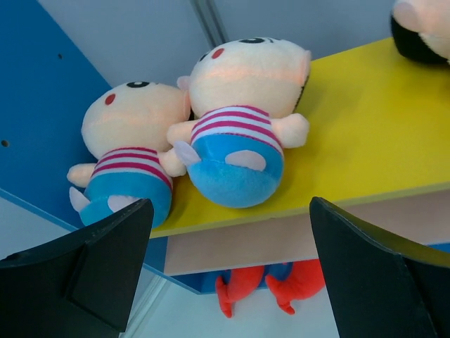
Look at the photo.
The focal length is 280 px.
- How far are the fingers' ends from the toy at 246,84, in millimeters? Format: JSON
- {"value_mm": 123}
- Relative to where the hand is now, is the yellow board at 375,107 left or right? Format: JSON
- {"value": "right"}
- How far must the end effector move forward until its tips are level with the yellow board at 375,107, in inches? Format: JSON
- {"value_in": 6}
